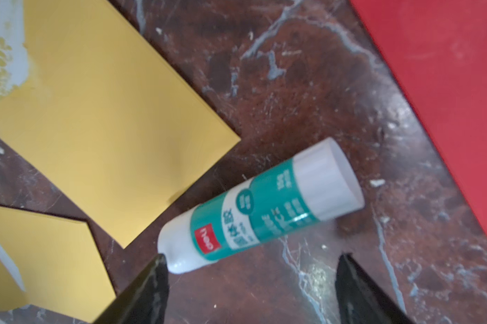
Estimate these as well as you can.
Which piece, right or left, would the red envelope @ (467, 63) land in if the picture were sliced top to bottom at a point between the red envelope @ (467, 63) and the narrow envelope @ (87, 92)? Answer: right
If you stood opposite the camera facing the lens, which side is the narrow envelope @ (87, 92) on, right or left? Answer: right
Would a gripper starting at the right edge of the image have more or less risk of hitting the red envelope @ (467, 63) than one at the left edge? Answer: more
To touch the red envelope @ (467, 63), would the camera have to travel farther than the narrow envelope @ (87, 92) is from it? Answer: no
